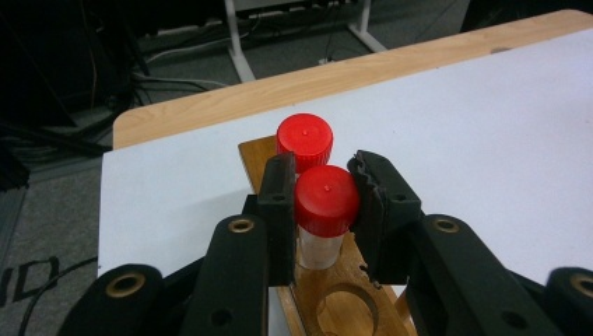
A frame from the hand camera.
1. What depth would a depth sensor at the camera report for the red-capped tube @ 325,200?
83 mm.
2. What depth would a depth sensor at the camera report for pixel 21,174?
1072 mm.
3. What depth would a depth sensor at the camera report for pixel 504,164?
276 mm.
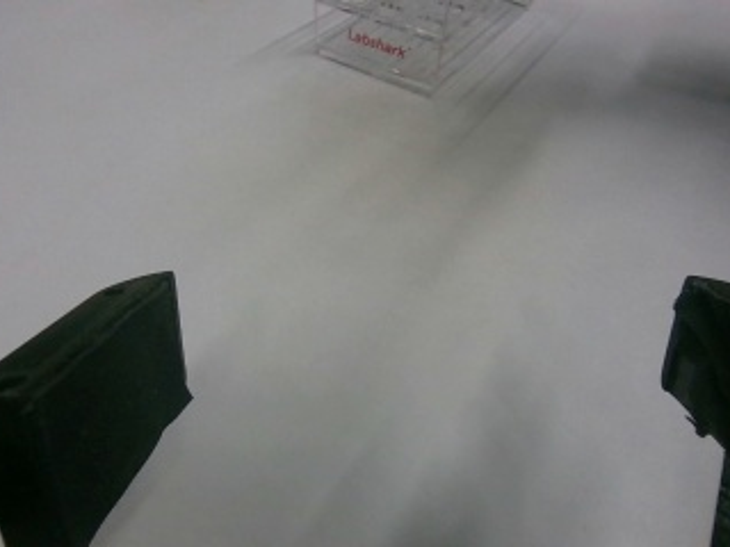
4. What depth would a depth sensor at the camera report for pixel 208,33?
306 mm.
5. What depth would a depth sensor at the camera report for pixel 320,213?
210 mm.
6. What depth would a depth sensor at the camera report for pixel 181,224?
201 mm.
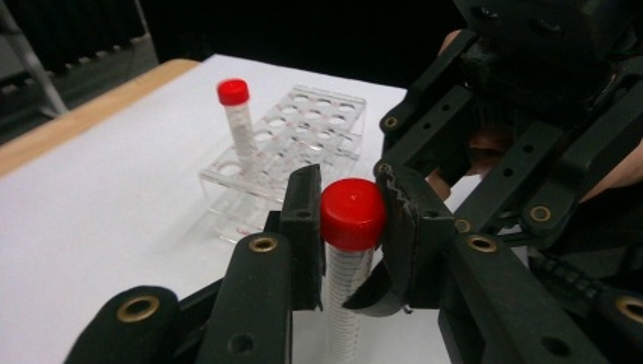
7. What depth would a depth sensor at the camera report for pixel 191,343?
62 mm.
8. What depth would a depth sensor at the camera report for the tube @ 345,304?
107 mm.
9. What depth would a depth sensor at the camera report for pixel 131,319?
55 mm.
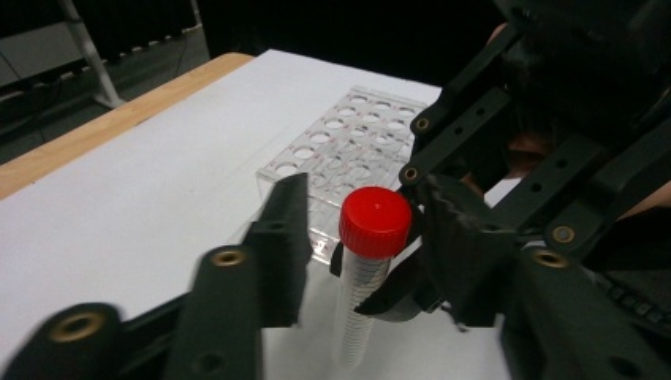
10. What depth would a depth sensor at the camera report for pixel 127,217?
312 mm.
11. What depth would a depth sensor at the camera report for the red screw cap @ 375,222?
96 mm.
12. What depth would a depth sensor at the camera report for pixel 429,317?
243 mm.
